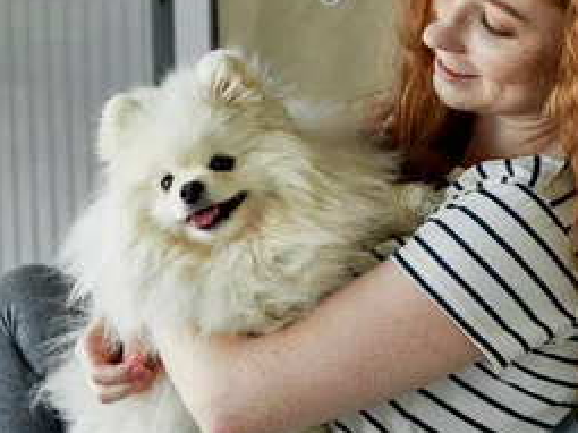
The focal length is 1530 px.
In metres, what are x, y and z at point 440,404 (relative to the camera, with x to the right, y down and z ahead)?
(0.13, 0.16, 1.34)

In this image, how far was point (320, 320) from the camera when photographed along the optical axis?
1.30 meters

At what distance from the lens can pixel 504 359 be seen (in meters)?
1.28

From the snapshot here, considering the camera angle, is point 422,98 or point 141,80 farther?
point 141,80

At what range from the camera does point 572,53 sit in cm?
128

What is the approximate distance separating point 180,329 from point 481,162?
314 mm

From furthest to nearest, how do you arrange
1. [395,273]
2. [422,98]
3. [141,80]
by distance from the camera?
1. [141,80]
2. [422,98]
3. [395,273]

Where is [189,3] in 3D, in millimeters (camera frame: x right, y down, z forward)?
(-151, -323, 2338)

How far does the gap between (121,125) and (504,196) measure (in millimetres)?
377

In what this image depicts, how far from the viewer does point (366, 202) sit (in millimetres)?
1392

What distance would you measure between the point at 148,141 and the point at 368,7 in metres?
0.92

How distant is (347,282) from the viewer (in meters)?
1.38

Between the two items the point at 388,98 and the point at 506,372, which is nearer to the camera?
the point at 506,372

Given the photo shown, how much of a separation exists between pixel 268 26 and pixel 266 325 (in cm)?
102

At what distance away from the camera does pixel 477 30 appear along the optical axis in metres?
1.33

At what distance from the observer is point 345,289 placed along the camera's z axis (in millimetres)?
1313

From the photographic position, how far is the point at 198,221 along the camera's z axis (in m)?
1.37

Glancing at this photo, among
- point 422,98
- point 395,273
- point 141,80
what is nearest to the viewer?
point 395,273

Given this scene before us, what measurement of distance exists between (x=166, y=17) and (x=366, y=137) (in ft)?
4.29

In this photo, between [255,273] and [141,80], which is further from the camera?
[141,80]

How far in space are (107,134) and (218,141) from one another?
121 mm

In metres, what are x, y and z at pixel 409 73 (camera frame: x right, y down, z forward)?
(0.12, -0.15, 1.55)

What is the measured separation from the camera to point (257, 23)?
232cm
